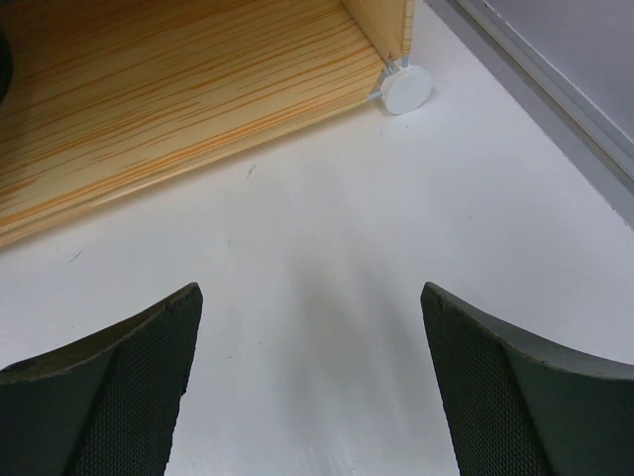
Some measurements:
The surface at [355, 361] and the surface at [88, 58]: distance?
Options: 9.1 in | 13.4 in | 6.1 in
13.4 in
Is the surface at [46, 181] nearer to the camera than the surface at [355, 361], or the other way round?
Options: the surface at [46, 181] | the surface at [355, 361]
the surface at [355, 361]
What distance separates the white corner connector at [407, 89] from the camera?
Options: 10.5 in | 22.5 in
10.5 in
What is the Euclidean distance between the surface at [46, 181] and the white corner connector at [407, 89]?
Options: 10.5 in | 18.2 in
10.5 in
